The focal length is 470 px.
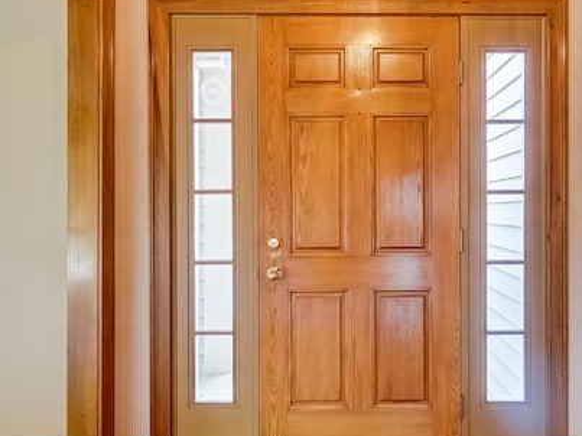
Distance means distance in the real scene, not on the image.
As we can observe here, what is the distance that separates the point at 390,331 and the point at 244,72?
152cm

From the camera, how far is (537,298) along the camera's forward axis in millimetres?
2236

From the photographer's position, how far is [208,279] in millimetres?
2497

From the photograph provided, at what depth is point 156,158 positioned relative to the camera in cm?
250

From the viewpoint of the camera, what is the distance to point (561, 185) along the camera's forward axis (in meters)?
2.20

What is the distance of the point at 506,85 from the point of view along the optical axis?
2281 millimetres

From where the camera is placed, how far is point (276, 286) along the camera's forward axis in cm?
243

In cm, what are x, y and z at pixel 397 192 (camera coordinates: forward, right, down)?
(235, 55, -13)

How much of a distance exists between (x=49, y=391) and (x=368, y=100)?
2220 mm

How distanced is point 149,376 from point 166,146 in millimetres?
1167

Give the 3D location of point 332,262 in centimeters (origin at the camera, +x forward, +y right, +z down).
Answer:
(239, 22, 23)

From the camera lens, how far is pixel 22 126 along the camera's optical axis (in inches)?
103

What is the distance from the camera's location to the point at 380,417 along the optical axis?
7.67 ft

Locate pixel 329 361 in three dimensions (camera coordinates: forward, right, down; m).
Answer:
(2.39, 0.21, 0.74)

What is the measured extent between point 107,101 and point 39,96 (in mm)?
443

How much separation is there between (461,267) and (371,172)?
0.67 meters

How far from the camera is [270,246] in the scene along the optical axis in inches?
95.5

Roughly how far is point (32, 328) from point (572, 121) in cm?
296
